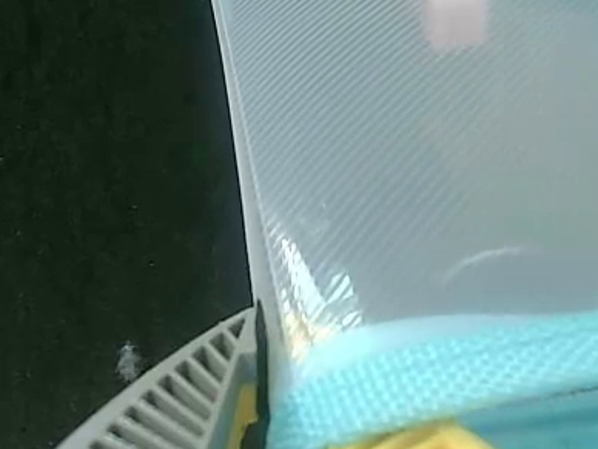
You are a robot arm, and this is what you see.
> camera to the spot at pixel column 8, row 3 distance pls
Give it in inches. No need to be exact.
11
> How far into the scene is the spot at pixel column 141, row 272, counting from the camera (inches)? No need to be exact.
10
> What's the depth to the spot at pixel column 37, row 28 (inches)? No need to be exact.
11
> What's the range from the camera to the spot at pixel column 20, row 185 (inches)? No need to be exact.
10
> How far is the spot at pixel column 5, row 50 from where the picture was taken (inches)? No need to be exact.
11
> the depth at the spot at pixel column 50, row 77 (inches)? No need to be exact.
11
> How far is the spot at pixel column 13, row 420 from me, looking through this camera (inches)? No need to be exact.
10
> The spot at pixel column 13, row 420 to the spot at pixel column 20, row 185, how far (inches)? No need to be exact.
3
